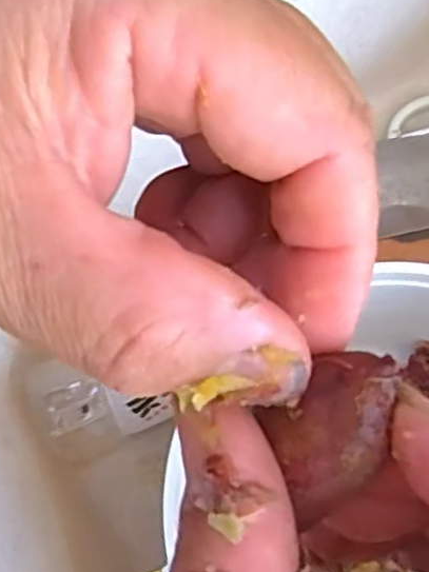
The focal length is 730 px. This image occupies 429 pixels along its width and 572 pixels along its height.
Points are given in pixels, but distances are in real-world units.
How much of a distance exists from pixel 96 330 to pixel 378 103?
443mm

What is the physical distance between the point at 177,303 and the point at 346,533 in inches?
2.61

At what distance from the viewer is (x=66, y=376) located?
422mm

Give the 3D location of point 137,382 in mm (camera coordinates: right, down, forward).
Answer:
(-11, 13, 106)

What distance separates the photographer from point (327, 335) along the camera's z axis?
117 millimetres

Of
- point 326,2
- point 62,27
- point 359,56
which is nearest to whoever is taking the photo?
point 62,27

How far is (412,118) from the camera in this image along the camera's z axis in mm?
490

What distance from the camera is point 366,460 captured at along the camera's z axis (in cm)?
11.3

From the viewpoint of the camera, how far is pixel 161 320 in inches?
3.96

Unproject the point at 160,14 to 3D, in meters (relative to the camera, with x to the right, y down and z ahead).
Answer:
(-0.007, -0.035, 0.093)

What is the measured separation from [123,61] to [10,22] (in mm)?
15

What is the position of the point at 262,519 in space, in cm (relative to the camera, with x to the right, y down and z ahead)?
(0.7, 3.4, 11.1)

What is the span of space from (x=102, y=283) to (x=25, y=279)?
1.1 centimetres

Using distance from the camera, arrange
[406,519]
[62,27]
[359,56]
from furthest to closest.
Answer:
[359,56]
[406,519]
[62,27]

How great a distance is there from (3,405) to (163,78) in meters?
0.332

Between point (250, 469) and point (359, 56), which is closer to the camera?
point (250, 469)

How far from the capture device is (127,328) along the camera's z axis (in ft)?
0.330

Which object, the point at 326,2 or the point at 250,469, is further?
the point at 326,2

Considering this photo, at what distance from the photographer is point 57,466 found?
40.5 cm

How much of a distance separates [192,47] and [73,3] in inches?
0.63

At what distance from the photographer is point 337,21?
413 millimetres

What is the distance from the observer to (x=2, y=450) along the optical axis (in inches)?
14.72

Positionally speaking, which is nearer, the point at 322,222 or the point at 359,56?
the point at 322,222
